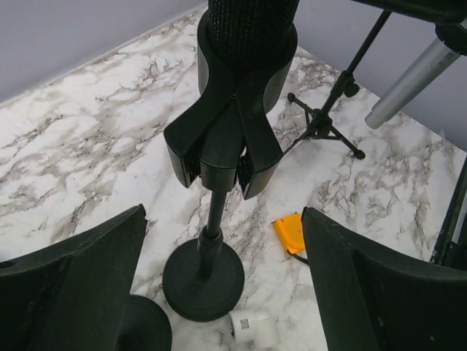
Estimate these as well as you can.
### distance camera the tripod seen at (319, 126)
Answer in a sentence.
It's roughly 0.494 m from the lens.

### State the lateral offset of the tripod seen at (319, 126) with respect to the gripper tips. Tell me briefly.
About 0.153 m to the right, I think.

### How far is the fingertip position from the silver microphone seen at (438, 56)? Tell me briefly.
roughly 0.332 m

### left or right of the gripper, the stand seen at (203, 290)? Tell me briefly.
Looks like left.

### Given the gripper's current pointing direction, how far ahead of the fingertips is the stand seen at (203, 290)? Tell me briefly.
Still 0.044 m.

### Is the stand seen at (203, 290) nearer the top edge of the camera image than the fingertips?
No.

